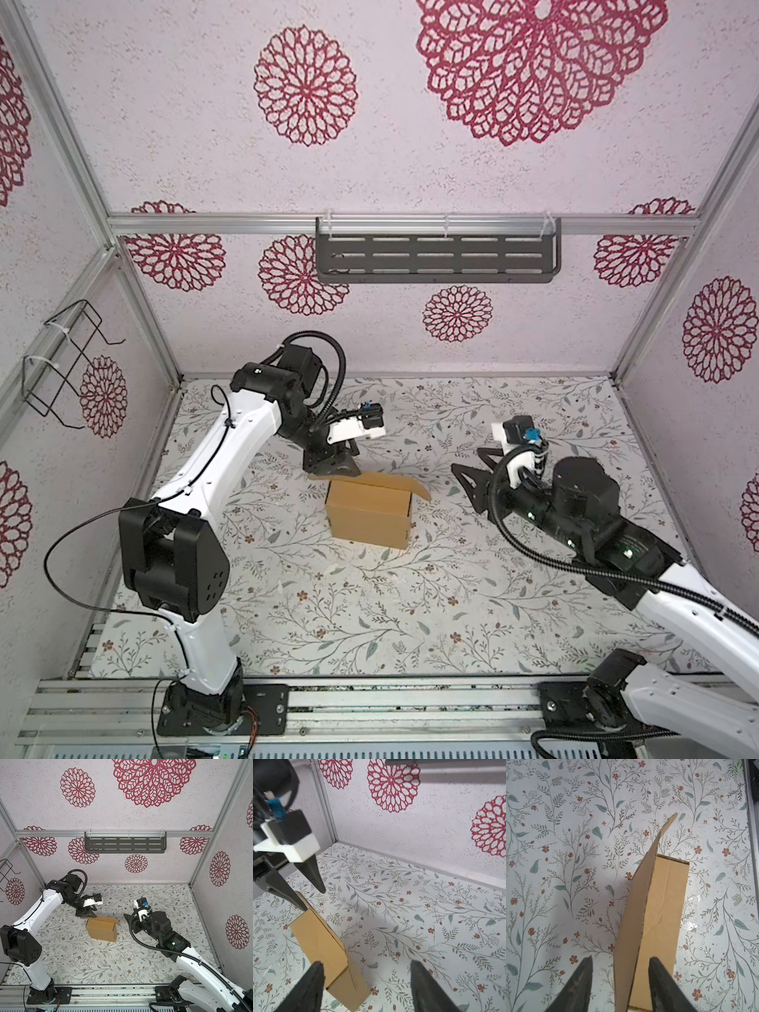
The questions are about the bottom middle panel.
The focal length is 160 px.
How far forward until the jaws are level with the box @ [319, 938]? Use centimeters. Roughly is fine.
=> Approx. 14cm.
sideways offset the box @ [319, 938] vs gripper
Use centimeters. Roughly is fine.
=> Roughly 9cm to the left for the box @ [319, 938].
